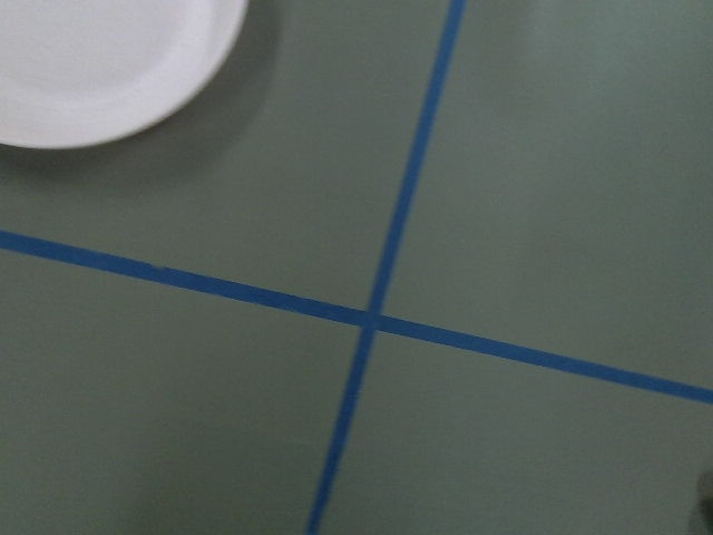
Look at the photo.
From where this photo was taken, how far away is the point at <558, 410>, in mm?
Depth: 356 mm.
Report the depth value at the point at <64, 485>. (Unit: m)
It's about 0.298 m away.
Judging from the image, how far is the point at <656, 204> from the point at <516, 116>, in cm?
Straight line: 12.1 cm.
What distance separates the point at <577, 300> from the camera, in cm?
The camera is 35.5 cm from the point at <577, 300>.
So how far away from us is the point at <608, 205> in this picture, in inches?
Somewhere near 14.0 in.
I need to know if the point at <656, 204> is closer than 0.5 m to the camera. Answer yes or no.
Yes
